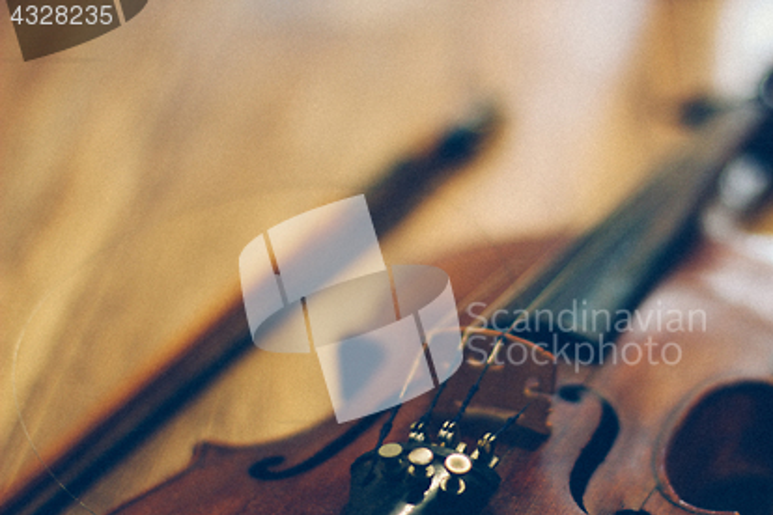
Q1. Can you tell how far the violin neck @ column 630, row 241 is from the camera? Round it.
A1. 37 centimetres

